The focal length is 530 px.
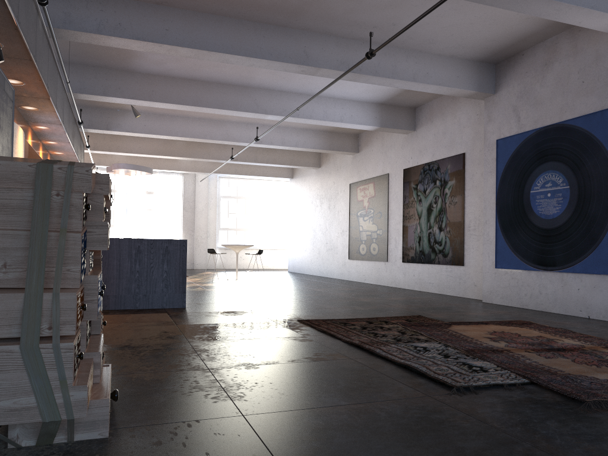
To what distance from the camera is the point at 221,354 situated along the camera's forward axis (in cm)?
420

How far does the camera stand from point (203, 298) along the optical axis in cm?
882

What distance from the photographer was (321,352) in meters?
4.34

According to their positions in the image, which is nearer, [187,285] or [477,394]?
[477,394]

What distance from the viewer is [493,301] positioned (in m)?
8.67

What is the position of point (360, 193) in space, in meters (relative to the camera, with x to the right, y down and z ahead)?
(0.90, -1.23, 14.04)

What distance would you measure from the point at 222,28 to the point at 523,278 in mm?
5667

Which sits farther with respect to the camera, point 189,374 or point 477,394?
point 189,374

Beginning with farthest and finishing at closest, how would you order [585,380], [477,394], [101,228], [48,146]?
[48,146], [585,380], [477,394], [101,228]

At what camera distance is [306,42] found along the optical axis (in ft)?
24.7

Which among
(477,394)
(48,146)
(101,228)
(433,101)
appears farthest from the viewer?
(433,101)

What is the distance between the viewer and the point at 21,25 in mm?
4637

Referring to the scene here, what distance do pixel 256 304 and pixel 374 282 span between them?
18.5 feet

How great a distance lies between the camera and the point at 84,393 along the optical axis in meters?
2.09

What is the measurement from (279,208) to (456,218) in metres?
13.3

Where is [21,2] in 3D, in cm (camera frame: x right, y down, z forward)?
(-266, -207, 458)

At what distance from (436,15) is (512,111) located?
2.24m

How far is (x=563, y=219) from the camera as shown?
7.32 metres

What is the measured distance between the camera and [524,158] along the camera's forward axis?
317 inches

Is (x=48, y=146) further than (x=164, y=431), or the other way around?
(x=48, y=146)

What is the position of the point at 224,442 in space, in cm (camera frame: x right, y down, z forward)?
(-45, 89, 229)

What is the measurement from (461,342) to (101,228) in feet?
10.7

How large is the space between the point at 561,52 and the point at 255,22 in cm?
432
